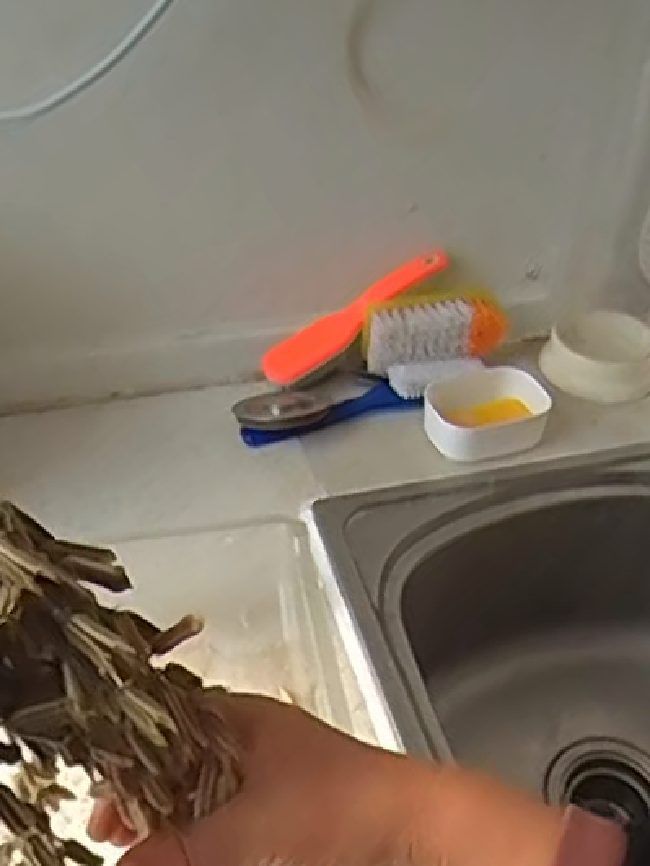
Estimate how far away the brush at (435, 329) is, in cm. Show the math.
Edge pixels: (361, 343), (506, 316)
Real size across the view ≈ 13.5 cm
Size in pixels = √((506 − 361)² + (343 − 316)²) = 147 px
Focal length ≈ 930 px
Depth = focal length × real size / size in pixels = 930 × 13.5 / 147 = 85.4 cm
